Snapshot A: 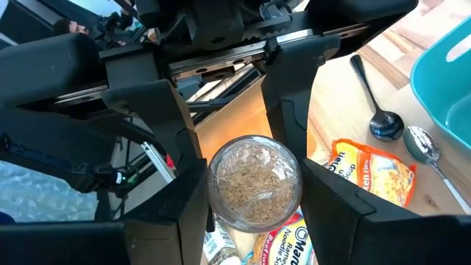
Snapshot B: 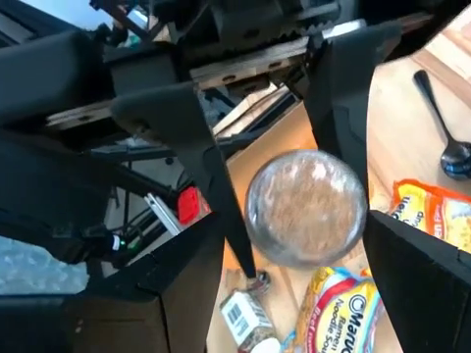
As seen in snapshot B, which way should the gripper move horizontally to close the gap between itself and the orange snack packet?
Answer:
right
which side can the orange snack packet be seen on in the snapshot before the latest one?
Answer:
right
